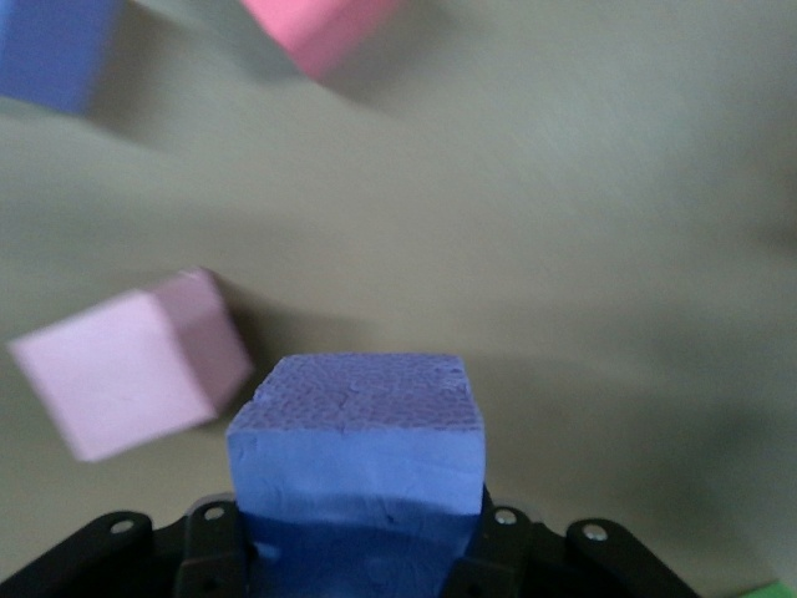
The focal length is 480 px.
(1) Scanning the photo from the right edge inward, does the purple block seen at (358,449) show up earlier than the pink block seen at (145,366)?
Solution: yes
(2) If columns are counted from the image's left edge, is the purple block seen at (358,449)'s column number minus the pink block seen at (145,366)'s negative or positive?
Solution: positive
